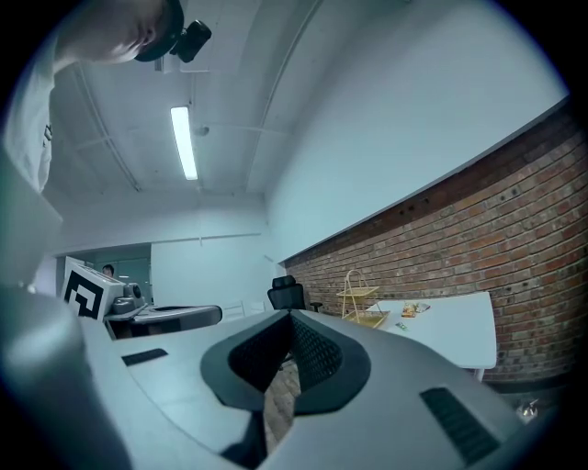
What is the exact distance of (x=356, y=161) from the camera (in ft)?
3.149

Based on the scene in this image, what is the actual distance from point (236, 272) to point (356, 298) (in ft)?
7.629

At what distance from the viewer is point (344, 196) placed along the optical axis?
1.128 metres

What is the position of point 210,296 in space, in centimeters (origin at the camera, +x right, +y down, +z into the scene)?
(-143.6, 95.5, 220.1)

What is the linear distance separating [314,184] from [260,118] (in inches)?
49.27

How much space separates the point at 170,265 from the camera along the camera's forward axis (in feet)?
6.657

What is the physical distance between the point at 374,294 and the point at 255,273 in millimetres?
2137

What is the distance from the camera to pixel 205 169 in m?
2.106

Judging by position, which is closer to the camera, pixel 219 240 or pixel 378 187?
pixel 378 187

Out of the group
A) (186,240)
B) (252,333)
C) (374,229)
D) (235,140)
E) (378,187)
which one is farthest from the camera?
(186,240)

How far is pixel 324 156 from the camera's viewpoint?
50.24 inches

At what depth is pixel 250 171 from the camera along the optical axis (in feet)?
7.887

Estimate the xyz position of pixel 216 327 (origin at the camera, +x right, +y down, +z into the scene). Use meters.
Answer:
(-0.045, 0.050, 0.070)

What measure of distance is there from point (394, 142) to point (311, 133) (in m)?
1.062

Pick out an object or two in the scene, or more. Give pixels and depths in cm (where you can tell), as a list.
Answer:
- basket [361, 306]: 120.3 cm
- table [447, 324]

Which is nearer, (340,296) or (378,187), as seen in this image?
(340,296)

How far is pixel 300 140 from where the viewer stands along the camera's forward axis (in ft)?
5.286

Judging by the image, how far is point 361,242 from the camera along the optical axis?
3.891ft
